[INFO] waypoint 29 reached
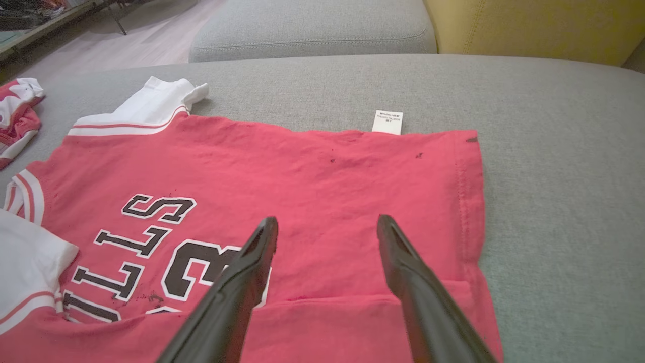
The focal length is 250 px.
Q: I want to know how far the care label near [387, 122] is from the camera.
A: 23.8 centimeters
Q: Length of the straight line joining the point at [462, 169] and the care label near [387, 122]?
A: 8.8 centimeters
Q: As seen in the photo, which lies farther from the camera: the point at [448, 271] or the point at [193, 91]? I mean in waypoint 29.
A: The point at [193, 91]
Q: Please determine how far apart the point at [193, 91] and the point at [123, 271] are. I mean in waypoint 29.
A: 20.6 centimeters
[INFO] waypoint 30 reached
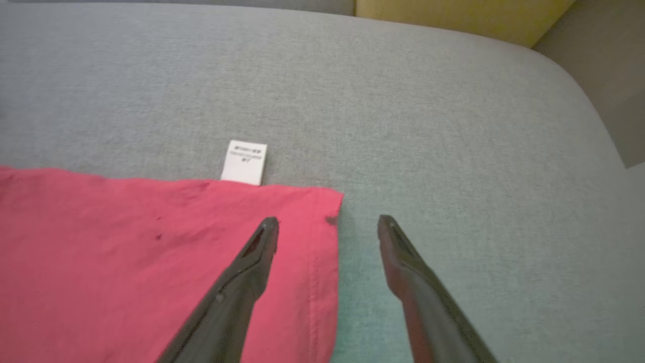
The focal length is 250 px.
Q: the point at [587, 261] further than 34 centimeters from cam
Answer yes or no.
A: No
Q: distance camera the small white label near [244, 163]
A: 18.1 centimeters
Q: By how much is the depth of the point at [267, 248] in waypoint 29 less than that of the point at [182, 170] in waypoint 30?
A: 8.9 centimeters
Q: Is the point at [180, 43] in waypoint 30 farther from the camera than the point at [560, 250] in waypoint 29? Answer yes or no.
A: Yes
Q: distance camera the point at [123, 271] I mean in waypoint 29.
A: 16.9 centimeters
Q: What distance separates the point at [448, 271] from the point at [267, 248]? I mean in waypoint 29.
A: 11.3 centimeters
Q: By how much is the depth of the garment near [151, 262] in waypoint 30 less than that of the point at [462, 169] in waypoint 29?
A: 3.6 centimeters
